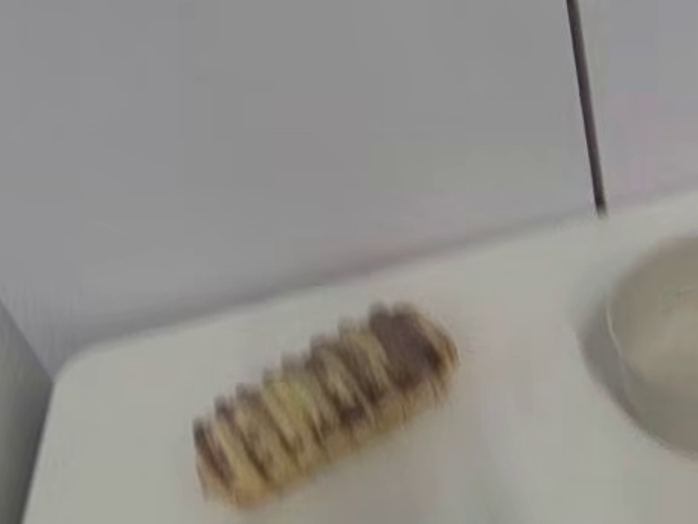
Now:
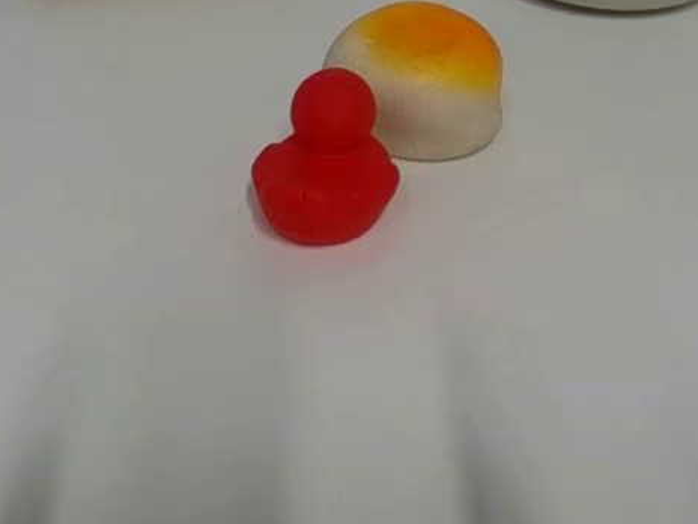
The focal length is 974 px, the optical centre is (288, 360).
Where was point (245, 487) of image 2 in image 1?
out of view
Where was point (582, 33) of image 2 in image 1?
out of view
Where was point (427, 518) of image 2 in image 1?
out of view
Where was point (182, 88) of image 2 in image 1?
out of view
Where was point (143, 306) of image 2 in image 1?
out of view
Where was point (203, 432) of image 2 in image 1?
out of view
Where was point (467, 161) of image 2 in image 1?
out of view
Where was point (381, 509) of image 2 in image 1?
out of view
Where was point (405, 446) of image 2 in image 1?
out of view
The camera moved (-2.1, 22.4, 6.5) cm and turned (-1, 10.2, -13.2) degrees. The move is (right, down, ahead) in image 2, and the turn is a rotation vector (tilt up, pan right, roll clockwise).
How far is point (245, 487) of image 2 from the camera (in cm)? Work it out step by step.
Match in image 1: out of view, so can't triangulate
Depth by eye ≈ 23.2 cm
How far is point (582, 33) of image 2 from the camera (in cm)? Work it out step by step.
Match in image 1: out of view, so can't triangulate
Depth by eye ≈ 41.1 cm
